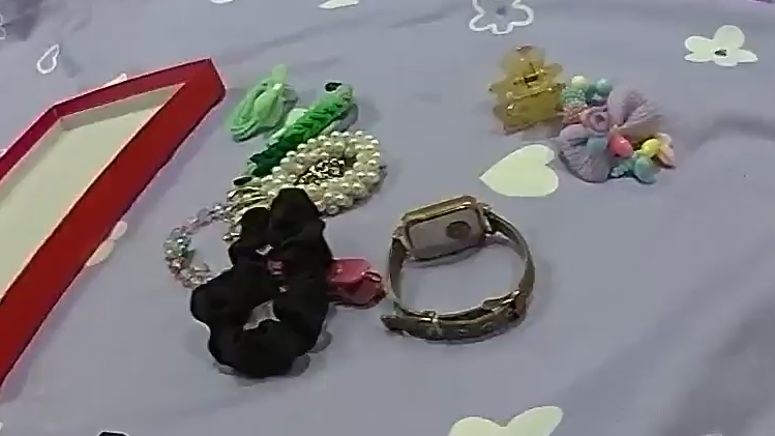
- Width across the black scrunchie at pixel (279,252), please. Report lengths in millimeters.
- 71 mm
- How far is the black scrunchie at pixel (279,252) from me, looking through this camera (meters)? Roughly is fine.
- 0.26 m
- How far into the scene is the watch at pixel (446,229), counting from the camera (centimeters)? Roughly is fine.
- 26 cm
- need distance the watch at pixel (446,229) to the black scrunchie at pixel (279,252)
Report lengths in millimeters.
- 69 mm
